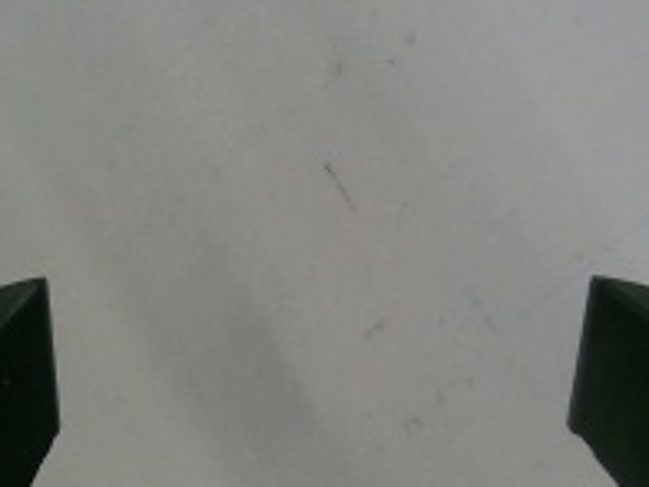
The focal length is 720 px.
the surface at (81, 362) camera depth (meters): 0.180
camera range to the surface at (183, 478) (meters): 0.184
sensor-to-surface at (485, 64) distance (meters): 0.208
the surface at (210, 313) observed depth (meters): 0.188
